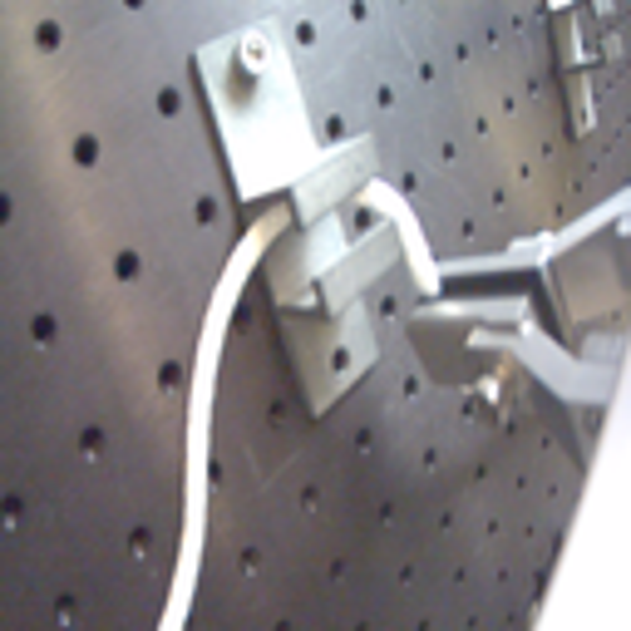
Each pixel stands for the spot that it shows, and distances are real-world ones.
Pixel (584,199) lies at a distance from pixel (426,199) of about 14 cm.
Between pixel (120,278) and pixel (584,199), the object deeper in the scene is pixel (584,199).
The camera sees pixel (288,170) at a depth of 15 cm.
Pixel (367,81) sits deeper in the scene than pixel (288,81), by 2 cm.
